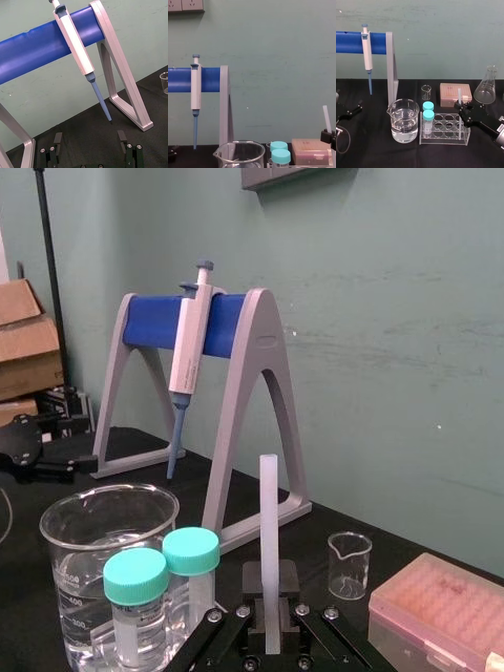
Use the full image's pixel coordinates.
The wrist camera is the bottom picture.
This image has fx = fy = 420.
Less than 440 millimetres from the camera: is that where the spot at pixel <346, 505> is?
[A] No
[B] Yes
[A]
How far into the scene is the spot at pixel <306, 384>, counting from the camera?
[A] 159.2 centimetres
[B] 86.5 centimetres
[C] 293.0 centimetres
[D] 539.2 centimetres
[B]
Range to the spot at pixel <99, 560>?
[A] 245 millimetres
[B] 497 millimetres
[A]
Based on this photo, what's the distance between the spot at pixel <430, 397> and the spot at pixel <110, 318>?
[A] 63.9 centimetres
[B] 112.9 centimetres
[B]
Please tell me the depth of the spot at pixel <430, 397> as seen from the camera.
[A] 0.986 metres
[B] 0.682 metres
[B]
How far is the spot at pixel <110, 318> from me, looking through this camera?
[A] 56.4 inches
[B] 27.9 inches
[A]
